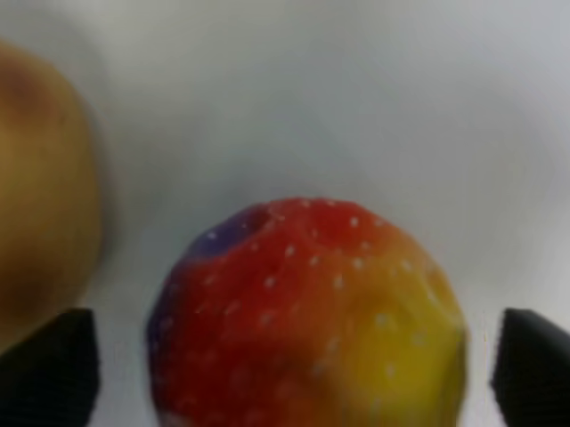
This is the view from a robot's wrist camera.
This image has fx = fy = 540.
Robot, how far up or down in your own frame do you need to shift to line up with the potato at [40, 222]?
Up: 3.2 cm.
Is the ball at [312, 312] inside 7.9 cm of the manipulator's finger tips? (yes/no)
Yes.
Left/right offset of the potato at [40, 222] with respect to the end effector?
Left: 5.0 cm.
